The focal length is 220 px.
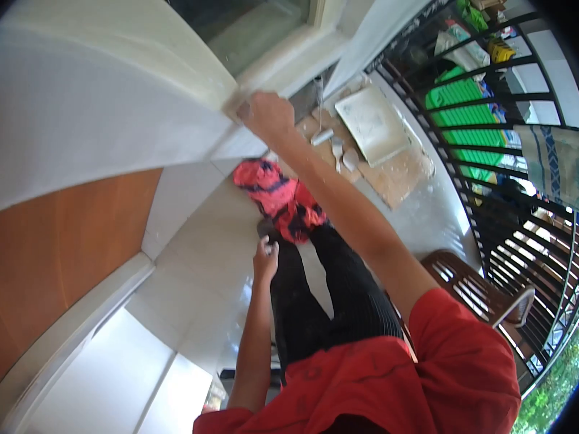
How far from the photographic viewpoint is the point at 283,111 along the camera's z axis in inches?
12.92

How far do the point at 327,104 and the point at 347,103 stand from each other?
10.1 cm

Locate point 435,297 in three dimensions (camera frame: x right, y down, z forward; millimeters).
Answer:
(168, 87, 200)

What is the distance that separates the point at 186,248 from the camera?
1.211 metres

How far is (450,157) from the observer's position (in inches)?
39.66

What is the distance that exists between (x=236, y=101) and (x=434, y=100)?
1117 millimetres

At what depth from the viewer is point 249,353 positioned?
14.20 inches

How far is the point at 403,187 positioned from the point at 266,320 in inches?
39.74

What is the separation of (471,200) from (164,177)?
192.0 cm

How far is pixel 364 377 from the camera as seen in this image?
0.195m

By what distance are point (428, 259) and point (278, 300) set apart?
107.3cm

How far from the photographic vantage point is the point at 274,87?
375 mm

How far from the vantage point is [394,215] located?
3.833 feet

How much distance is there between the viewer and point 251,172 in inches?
41.57

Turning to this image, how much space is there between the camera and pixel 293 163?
31.5 centimetres

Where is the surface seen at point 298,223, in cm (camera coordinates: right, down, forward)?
(4.4, 3.1, 110.2)

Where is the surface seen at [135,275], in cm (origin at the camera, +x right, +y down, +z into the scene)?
(-90.9, 34.3, 105.6)

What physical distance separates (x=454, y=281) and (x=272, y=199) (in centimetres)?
107.5
